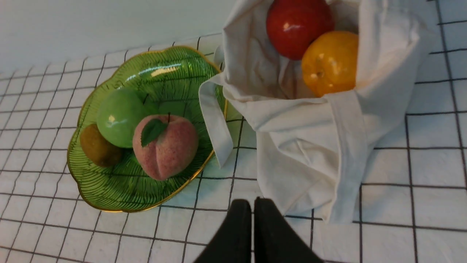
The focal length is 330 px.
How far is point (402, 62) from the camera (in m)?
0.310
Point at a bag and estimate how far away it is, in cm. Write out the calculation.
Pixel: (310, 145)
Edge pixels: (224, 58), (397, 127)
Apparent span = √((397 − 224)² + (127 − 58)²) = 186 px
Real span ≈ 20.4 cm
Distance = focal length × real span ÷ apparent span = 330 × 20.4 ÷ 186 = 36.2 cm
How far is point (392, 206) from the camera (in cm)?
35.3
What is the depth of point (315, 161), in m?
0.380
